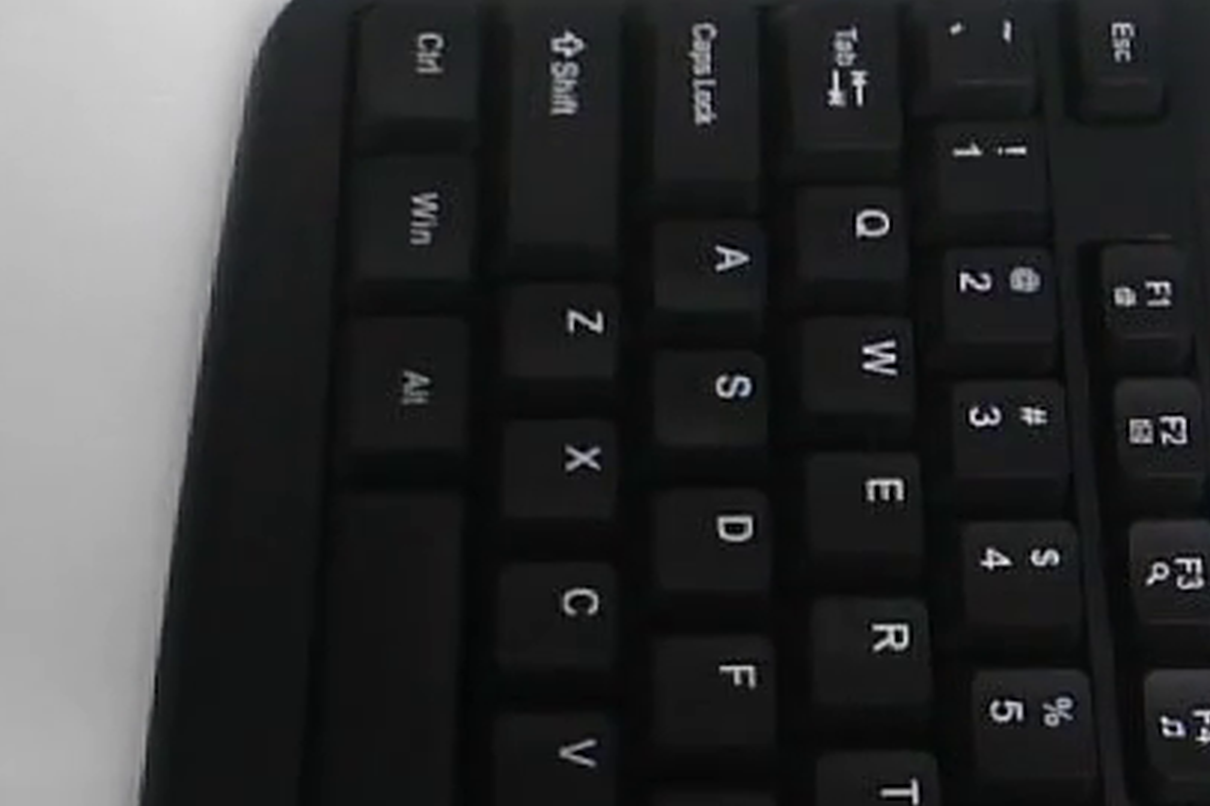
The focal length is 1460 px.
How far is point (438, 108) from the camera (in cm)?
19.7
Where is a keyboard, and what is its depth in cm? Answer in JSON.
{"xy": [750, 435], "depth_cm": 18.4}
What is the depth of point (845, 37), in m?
0.201
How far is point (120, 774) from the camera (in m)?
0.189
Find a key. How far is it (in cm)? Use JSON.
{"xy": [563, 49], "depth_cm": 20.0}
